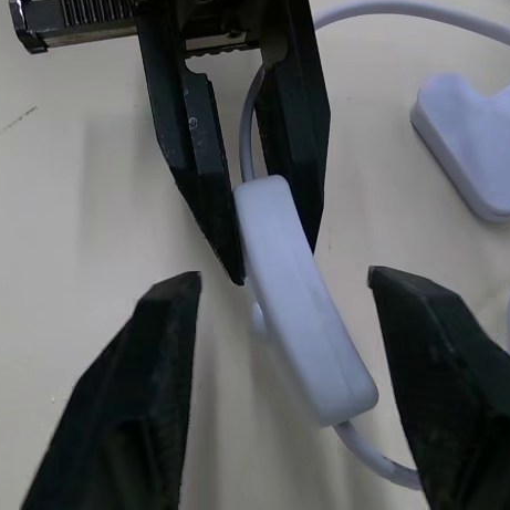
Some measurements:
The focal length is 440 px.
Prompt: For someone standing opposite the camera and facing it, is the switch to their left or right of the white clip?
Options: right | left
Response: right

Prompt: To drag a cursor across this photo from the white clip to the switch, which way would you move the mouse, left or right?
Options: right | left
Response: left

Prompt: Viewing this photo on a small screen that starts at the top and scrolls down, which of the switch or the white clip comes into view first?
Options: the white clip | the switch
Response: the white clip

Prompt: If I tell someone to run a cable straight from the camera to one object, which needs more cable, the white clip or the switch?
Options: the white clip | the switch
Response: the white clip

